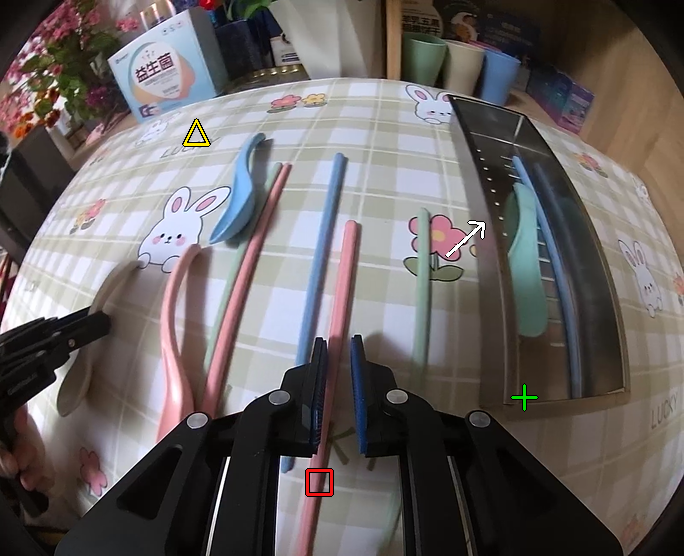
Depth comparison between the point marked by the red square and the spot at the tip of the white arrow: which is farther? the spot at the tip of the white arrow
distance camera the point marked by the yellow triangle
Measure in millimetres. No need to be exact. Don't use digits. two hundred eighty millimetres
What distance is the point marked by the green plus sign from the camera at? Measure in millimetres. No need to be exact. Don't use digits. one hundred ten millimetres
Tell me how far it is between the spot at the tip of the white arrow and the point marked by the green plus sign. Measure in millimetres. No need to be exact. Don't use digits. one hundred four millimetres
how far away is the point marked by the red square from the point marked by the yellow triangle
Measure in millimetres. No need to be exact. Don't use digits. three hundred ninety-eight millimetres
